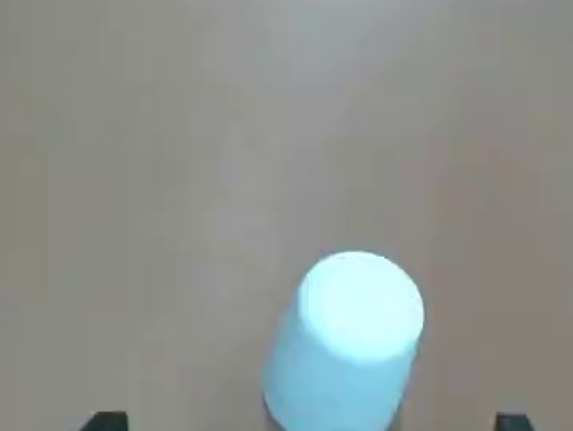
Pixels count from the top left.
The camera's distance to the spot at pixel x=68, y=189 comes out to 401 millimeters.
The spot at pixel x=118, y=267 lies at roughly 370 millimeters from the camera.
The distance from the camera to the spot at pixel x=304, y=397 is 297 millimeters.
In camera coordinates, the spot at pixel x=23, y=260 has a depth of 366 millimeters.
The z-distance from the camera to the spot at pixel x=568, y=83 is 541 millimeters.
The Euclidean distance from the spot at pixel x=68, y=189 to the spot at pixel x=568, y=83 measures 425 millimeters.
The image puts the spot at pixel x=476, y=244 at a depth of 411 millimeters.
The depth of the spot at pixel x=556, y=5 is 625 millimeters.
